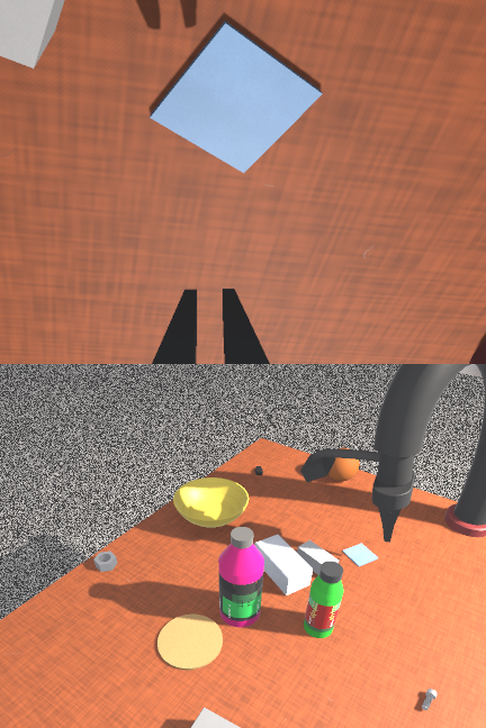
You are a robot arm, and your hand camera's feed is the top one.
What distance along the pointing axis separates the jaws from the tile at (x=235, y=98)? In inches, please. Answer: 2.0 in ahead.
